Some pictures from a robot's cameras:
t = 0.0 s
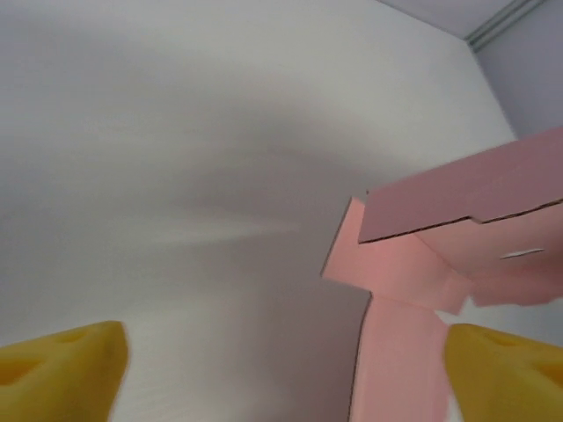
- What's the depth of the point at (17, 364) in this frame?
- 7.2 centimetres.
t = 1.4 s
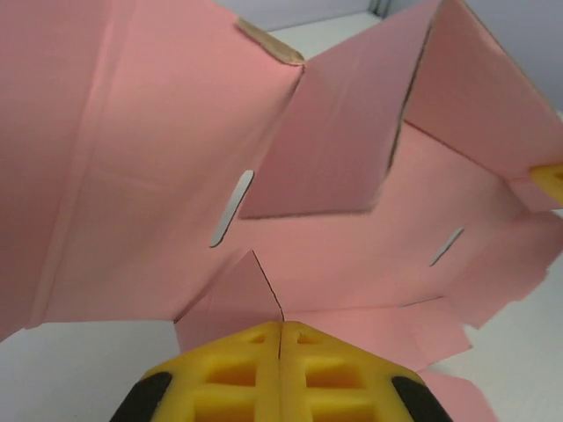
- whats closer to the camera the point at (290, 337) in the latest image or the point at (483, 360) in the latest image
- The point at (290, 337) in the latest image.
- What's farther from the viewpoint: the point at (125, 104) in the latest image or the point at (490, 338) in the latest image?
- The point at (490, 338) in the latest image.
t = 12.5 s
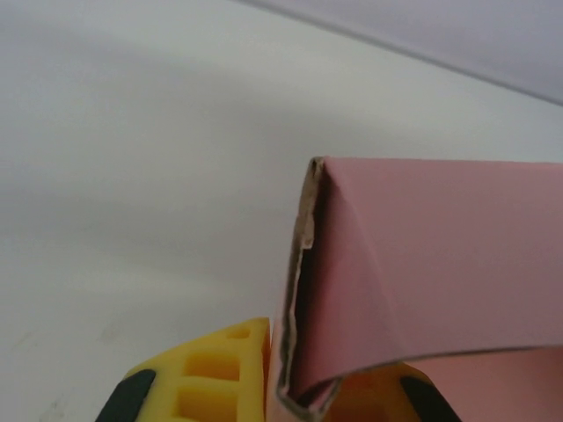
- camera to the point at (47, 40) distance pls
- 30.6 centimetres.
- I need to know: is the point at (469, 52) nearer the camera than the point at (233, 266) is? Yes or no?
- No.
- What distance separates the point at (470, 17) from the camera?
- 45.3 centimetres.
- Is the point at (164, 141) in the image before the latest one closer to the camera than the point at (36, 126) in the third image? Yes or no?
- Yes.
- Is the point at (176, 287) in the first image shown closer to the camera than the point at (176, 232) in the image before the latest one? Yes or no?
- No.
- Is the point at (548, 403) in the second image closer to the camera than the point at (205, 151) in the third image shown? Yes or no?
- Yes.
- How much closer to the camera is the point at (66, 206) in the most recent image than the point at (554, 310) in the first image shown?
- 19.7 centimetres.
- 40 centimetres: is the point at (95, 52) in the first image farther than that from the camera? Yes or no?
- No.
